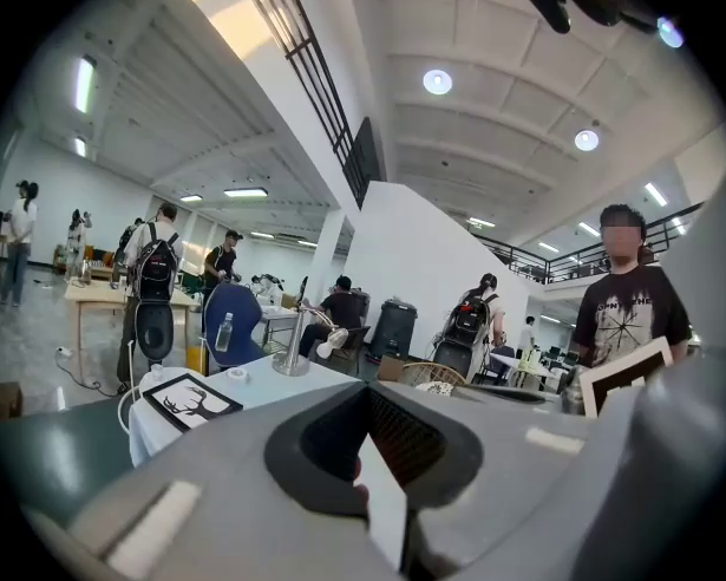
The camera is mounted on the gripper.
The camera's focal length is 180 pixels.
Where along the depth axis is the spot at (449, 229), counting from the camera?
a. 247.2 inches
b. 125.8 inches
b
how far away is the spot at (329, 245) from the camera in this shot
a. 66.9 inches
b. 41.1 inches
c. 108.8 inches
c
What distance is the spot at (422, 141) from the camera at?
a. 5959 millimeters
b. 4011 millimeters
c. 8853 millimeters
b
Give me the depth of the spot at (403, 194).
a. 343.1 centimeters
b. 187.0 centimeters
a
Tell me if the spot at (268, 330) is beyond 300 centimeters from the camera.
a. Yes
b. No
b
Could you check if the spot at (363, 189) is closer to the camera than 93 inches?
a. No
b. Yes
a
